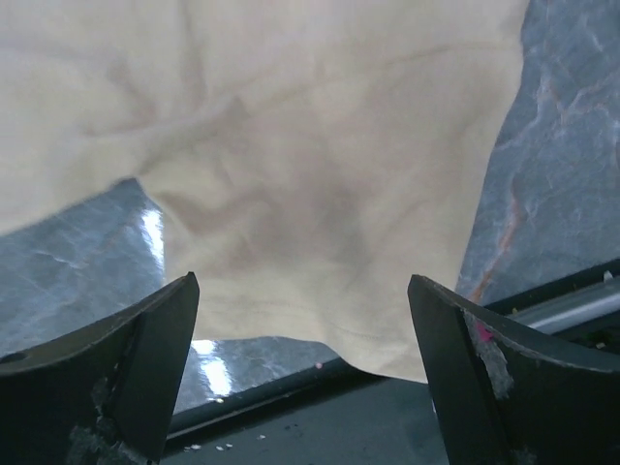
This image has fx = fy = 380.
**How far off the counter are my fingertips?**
About 7 centimetres

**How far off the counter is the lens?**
About 21 centimetres

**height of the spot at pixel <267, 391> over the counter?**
About 0 centimetres

